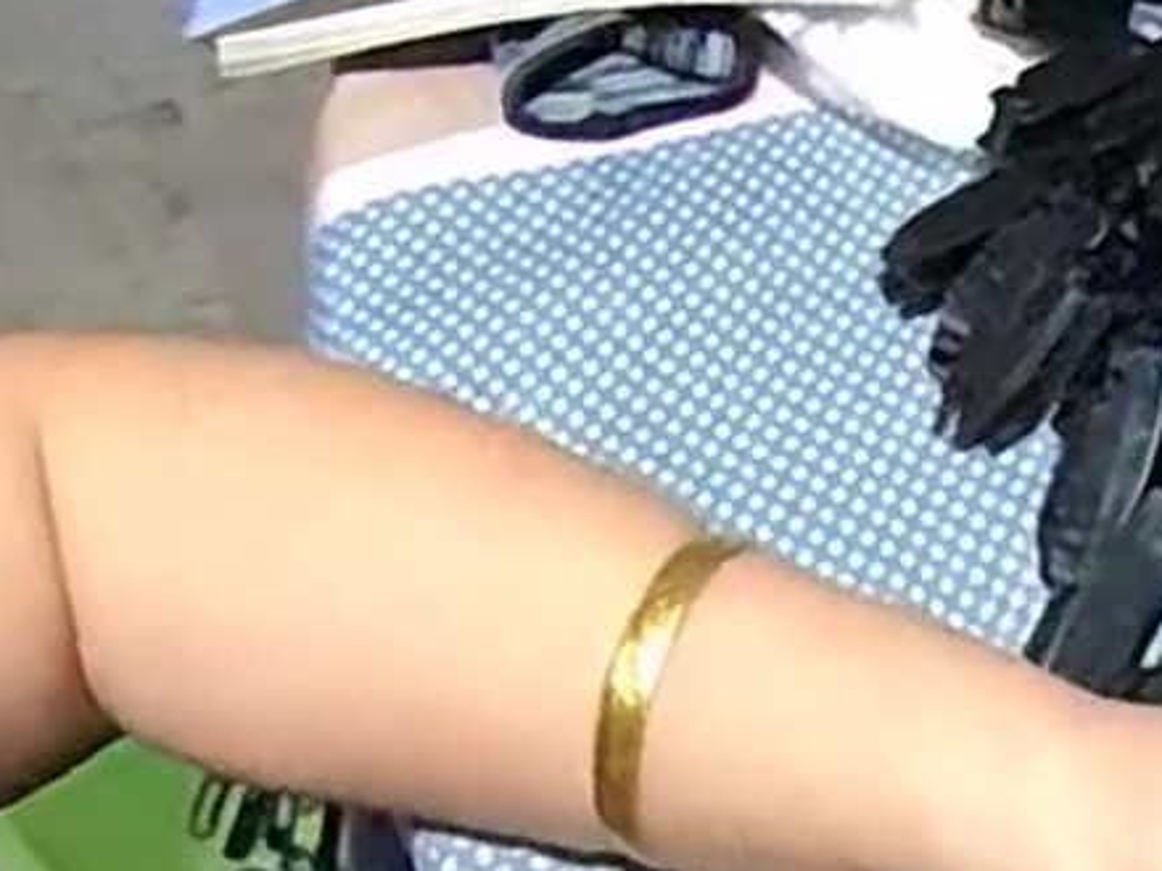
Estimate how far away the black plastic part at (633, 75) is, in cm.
42.1
